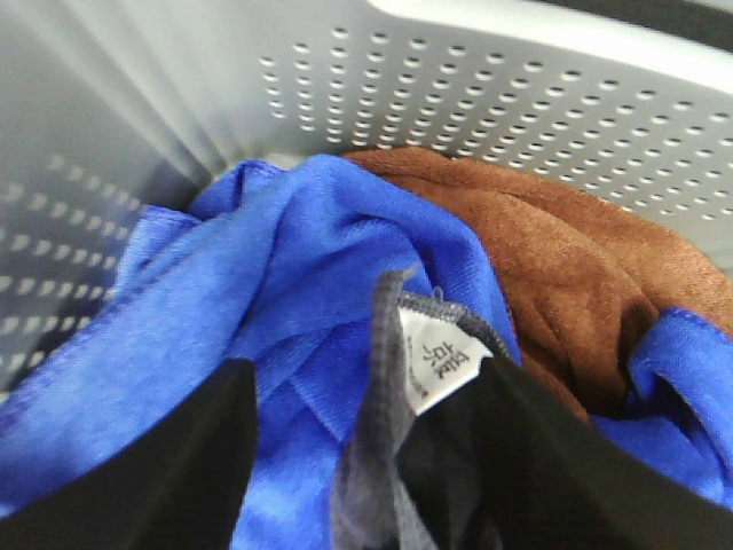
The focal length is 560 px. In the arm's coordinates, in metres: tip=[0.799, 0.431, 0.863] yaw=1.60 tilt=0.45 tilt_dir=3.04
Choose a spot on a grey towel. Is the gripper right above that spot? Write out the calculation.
Grey towel: pixel (365, 437)
Going straight down, the gripper lands at: (359, 388)
Error right in the picture ≈ 0.002 m
Error up in the picture ≈ -0.011 m
Picture right, in the arm's axes = (cos(yaw), sin(yaw)) = (cos(1.60), sin(1.60)) = (-0.029, 1.000)
Picture up, in the arm's axes = (-sin(yaw), cos(yaw)) = (-1.000, -0.029)
Move = error right * picture right + error up * picture up = 0.002 * (-0.029, 1.000) + (-0.011) * (-1.000, -0.029) = (0.011, 0.002) m
New position = tip + move = (0.799, 0.431) + (0.011, 0.002) = (0.810, 0.433) m
Distance to move = sqrt(0.011^2 + 0.002^2) = 0.011 m
Lined up (within 0.02 m)? 0.011 < 0.02, so yes
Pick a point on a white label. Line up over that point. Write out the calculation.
White label: pixel (439, 360)
Going straight down, the gripper lands at: (359, 388)
Error right in the picture ≈ 0.022 m
Error up in the picture ≈ 0.005 m
Picture right, in the arm's axes = (cos(yaw), sin(yaw)) = (cos(1.60), sin(1.60)) = (-0.029, 1.000)
Picture up, in the arm's axes = (-sin(yaw), cos(yaw)) = (-1.000, -0.029)
Move = error right * picture right + error up * picture up = 0.022 * (-0.029, 1.000) + 0.005 * (-1.000, -0.029) = (-0.006, 0.022) m
New position = tip + move = (0.799, 0.431) + (-0.006, 0.022) = (0.793, 0.453) m
Distance to move = sqrt((-0.006)^2 + 0.022^2) = 0.023 m
Lined up already (within 0.02 m)? 0.023 >= 0.02, so no
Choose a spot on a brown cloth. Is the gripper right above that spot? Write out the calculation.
Brown cloth: pixel (549, 253)
Going straight down, the gripper lands at: (359, 388)
Error right in the picture ≈ 0.079 m
Error up in the picture ≈ 0.040 m
Picture right, in the arm's axes = (cos(yaw), sin(yaw)) = (cos(1.60), sin(1.60)) = (-0.029, 1.000)
Picture up, in the arm's axes = (-sin(yaw), cos(yaw)) = (-1.000, -0.029)
Move = error right * picture right + error up * picture up = 0.079 * (-0.029, 1.000) + 0.040 * (-1.000, -0.029) = (-0.042, 0.078) m
New position = tip + move = (0.799, 0.431) + (-0.042, 0.078) = (0.757, 0.509) m
Distance to move = sqrt((-0.042)^2 + 0.078^2) = 0.089 m
Lined up (within 0.02 m)? 0.089 >= 0.02, so no
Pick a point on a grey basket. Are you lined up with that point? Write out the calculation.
Grey basket: pixel (515, 103)
Going straight down, the gripper lands at: (359, 388)
Error right in the picture ≈ 0.048 m
Error up in the picture ≈ 0.081 m
Picture right, in the arm's axes = (cos(yaw), sin(yaw)) = (cos(1.60), sin(1.60)) = (-0.029, 1.000)
Picture up, in the arm's axes = (-sin(yaw), cos(yaw)) = (-1.000, -0.029)
Move = error right * picture right + error up * picture up = 0.048 * (-0.029, 1.000) + 0.081 * (-1.000, -0.029) = (-0.082, 0.046) m
New position = tip + move = (0.799, 0.431) + (-0.082, 0.046) = (0.717, 0.477) m
Distance to move = sqrt((-0.082)^2 + 0.046^2) = 0.094 m
Lined up (within 0.02 m)? 0.094 >= 0.02, so no
